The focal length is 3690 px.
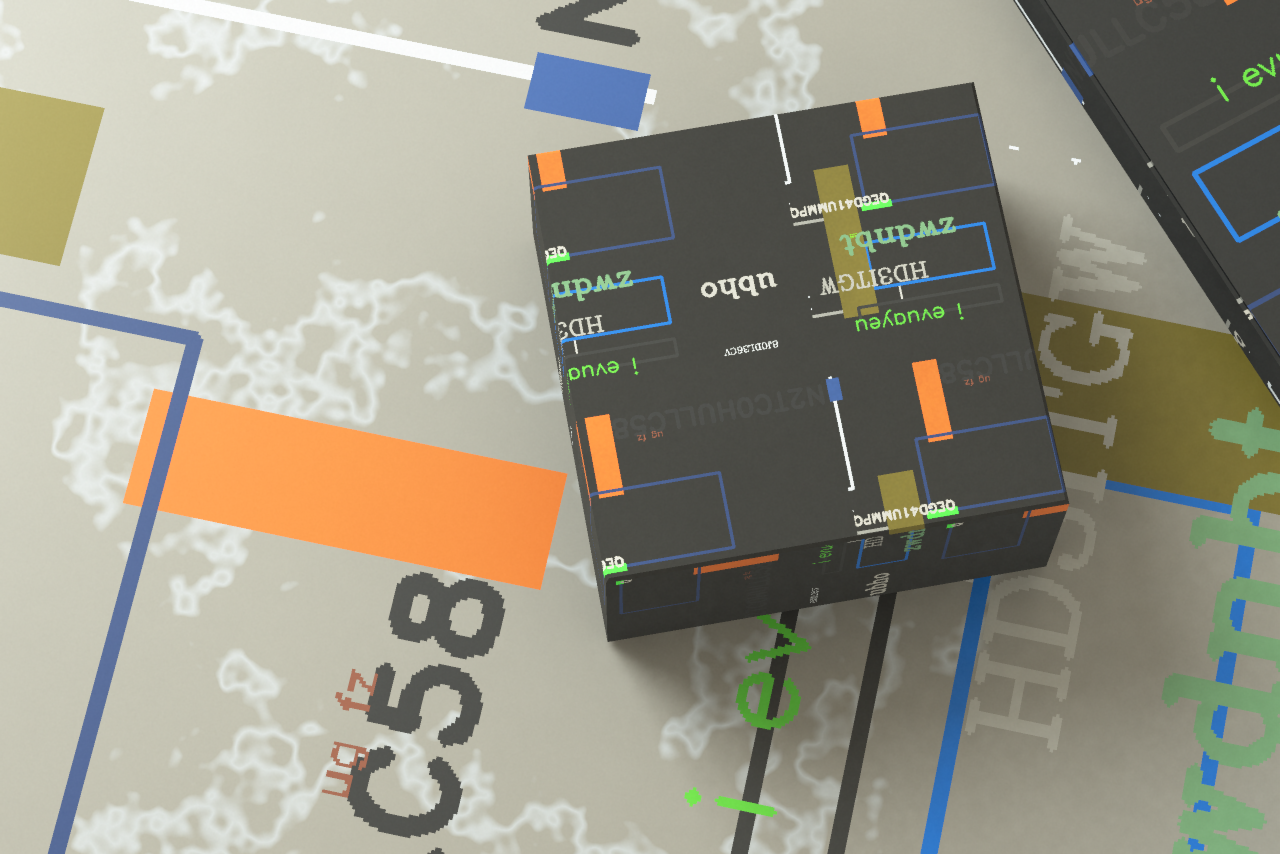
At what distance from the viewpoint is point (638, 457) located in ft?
2.58

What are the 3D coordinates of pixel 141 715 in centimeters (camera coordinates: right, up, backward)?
(-11.0, -6.4, -81.7)

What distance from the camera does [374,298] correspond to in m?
0.85

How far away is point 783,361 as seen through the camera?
792 millimetres

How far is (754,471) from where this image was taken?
0.78 metres

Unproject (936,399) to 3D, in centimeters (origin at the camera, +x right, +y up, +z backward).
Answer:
(6.3, 0.6, -78.9)

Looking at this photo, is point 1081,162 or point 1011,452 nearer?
point 1011,452

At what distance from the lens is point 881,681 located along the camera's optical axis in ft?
2.69

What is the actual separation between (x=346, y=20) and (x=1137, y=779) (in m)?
0.26

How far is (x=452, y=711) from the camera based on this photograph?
0.82m

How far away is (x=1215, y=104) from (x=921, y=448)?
0.12 metres

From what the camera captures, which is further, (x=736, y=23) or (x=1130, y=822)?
(x=736, y=23)

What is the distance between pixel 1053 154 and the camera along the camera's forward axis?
2.822 feet

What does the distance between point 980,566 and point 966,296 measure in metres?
0.06

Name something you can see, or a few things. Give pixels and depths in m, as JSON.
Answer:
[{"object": "box", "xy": [794, 361], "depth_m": 0.792}]

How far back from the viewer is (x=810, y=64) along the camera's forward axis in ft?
2.85

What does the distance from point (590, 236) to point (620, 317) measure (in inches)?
0.78
